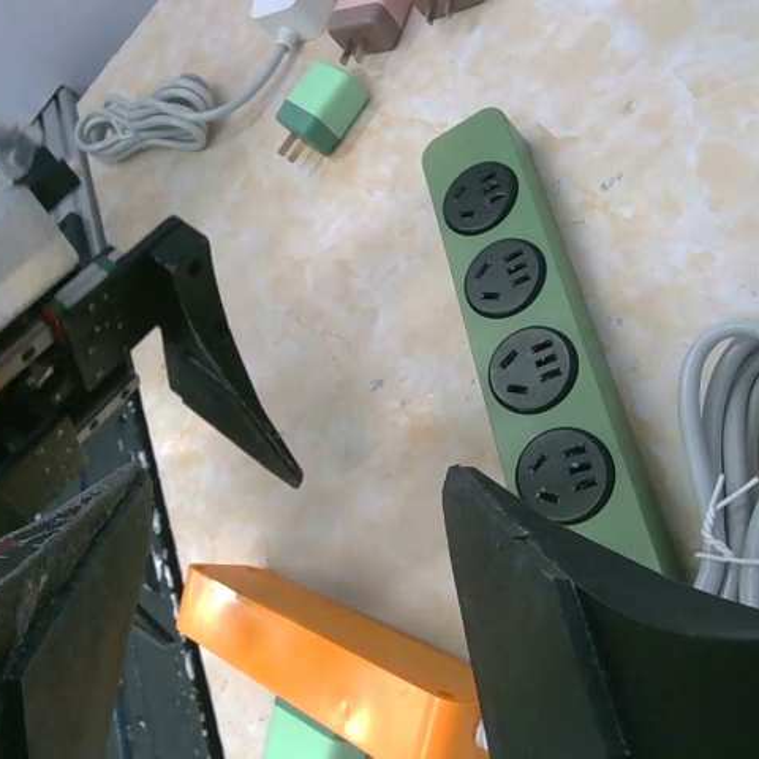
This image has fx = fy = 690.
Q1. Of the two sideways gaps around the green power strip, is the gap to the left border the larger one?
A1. yes

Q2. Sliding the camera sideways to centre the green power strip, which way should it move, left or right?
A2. right

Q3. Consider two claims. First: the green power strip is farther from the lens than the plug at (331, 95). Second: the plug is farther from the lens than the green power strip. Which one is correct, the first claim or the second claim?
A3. the second claim

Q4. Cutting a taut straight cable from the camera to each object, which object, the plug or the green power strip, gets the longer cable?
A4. the plug

